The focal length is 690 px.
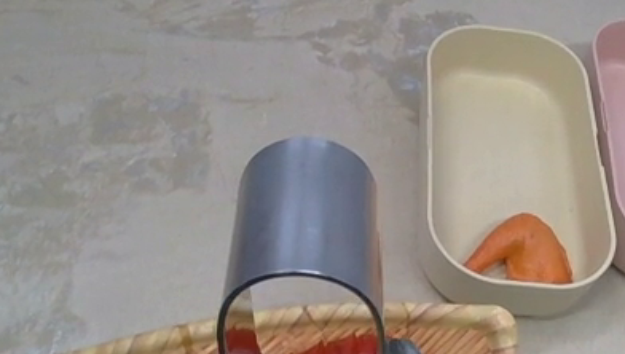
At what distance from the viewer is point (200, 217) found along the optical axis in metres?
0.403

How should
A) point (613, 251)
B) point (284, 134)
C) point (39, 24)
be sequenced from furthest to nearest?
point (39, 24)
point (284, 134)
point (613, 251)

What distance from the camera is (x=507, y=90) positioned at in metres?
0.465

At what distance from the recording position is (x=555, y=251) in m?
0.369

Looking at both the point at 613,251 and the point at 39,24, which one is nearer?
the point at 613,251

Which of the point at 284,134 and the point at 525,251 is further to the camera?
the point at 284,134

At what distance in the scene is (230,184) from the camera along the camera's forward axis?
1.374 feet

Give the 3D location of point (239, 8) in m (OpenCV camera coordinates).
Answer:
(-0.051, -0.120, 0.511)

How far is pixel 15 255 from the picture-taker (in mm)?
385

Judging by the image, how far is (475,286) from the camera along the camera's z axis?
341mm

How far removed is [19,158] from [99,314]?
119 mm

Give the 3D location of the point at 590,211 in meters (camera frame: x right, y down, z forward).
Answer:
(0.160, 0.020, 0.381)

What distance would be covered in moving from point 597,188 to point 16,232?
0.327 meters

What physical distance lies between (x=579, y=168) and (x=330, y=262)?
0.373m

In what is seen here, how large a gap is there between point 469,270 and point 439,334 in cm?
4.4

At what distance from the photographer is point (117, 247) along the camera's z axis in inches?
15.34

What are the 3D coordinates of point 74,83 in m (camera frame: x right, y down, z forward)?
(-0.153, -0.059, 0.462)

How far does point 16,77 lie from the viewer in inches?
18.25

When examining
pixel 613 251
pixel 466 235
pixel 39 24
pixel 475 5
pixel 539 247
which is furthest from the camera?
pixel 475 5

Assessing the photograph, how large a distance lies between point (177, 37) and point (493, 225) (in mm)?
252

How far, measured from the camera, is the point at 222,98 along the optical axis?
1.506 ft

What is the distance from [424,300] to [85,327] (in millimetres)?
181

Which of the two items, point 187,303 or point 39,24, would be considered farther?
point 39,24
